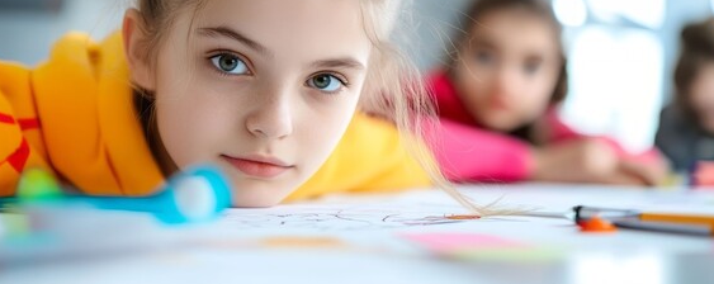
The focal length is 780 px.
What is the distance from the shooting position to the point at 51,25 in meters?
1.57

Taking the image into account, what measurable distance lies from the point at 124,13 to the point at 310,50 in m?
0.21

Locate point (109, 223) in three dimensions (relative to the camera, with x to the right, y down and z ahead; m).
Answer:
(-0.10, 0.03, 0.33)

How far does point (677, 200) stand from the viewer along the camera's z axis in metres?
0.79

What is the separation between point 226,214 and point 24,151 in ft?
0.66

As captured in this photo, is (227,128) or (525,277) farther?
(227,128)

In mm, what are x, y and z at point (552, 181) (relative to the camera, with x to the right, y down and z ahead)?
(309, 63, 1226)

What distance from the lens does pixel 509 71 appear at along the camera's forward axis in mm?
1359

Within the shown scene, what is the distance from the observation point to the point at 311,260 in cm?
31

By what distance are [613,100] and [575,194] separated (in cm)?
145

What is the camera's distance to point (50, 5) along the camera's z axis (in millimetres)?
1555

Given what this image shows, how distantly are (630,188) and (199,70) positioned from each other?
2.42 ft

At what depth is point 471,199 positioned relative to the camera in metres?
0.67

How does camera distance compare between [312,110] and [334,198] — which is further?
[334,198]

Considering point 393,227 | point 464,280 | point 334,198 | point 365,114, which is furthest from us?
point 365,114

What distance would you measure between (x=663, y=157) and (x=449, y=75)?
22.5 inches

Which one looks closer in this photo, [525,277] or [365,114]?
[525,277]

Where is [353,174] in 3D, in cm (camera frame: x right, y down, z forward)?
(0, 4, 86)

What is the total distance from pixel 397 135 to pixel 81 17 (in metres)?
0.91

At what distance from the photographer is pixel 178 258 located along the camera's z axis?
31 cm

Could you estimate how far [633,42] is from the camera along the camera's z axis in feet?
7.28

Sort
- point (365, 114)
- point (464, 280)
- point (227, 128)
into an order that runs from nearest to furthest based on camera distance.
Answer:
point (464, 280) < point (227, 128) < point (365, 114)

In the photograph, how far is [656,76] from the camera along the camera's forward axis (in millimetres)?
2239
